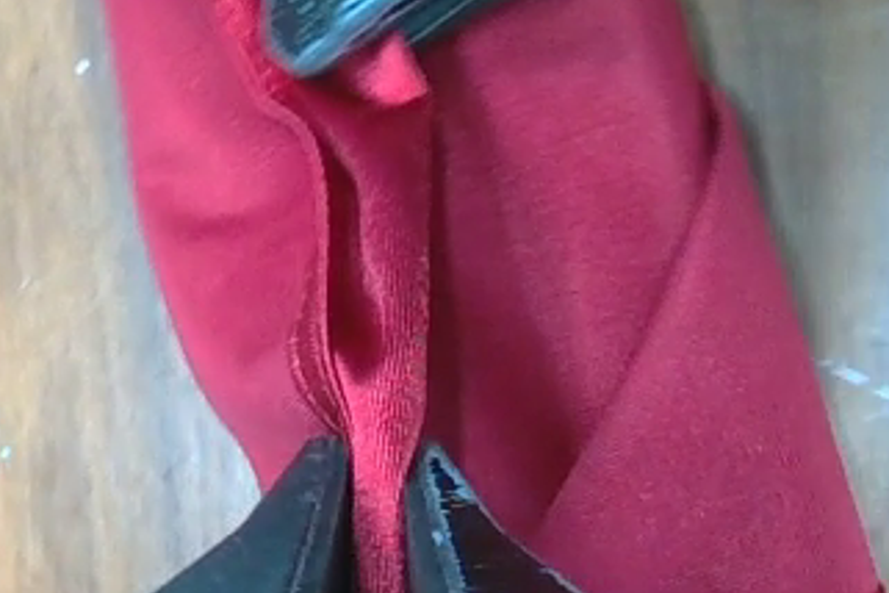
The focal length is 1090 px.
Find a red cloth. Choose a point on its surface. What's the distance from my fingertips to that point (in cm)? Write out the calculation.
Where the fingertips would meet: pixel (371, 462), depth ~ 14.9 cm
Red cloth: pixel (486, 242), depth ~ 16.9 cm
Forward = object depth - fingertip depth = 16.9 - 14.9 = 2.0 cm
Right of the fingertips ~ 1.7 cm
Down from the fingertips ~ -3.2 cm
Total distance = sqrt(forward**2 + right**2 + down**2) = sqrt(2.0**2 + 1.7**2 + (-3.2)**2) = 4.1 cm
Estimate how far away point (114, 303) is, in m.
0.199
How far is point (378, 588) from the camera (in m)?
0.123
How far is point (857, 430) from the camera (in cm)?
16.1
